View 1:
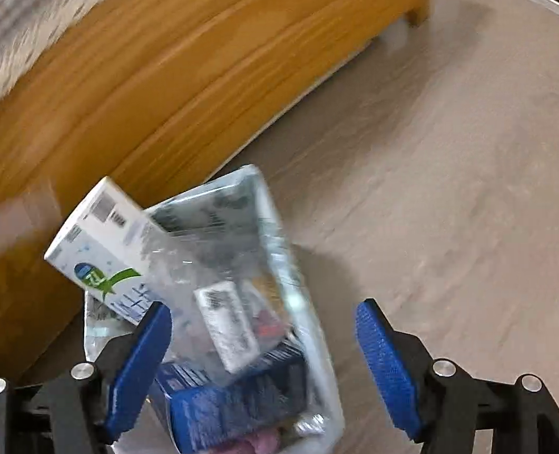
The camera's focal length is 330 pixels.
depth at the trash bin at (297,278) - 0.245 m
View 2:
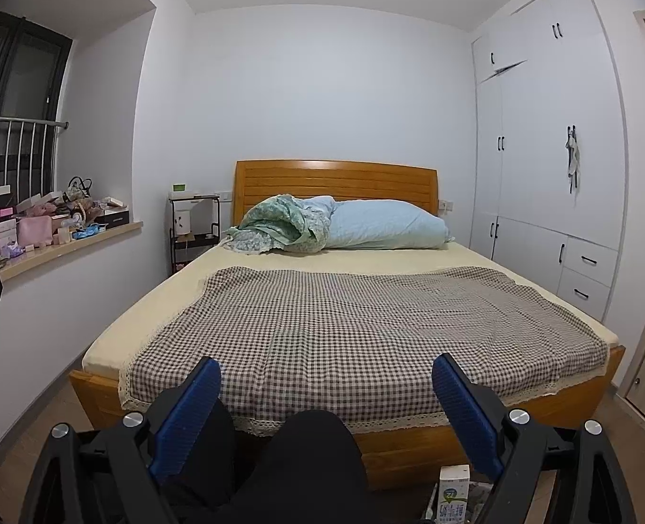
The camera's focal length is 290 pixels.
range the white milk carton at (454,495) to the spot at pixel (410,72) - 2.943 m
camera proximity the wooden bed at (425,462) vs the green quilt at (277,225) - the wooden bed
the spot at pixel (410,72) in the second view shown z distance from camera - 2.215 m
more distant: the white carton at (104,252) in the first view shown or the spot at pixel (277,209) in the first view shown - the spot at pixel (277,209) in the first view shown
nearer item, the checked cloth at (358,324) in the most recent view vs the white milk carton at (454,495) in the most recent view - the white milk carton
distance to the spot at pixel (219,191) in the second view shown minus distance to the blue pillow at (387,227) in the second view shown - 0.564 m
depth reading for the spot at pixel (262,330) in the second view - 0.729 m
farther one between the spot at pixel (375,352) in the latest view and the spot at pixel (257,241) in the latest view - the spot at pixel (257,241) in the latest view
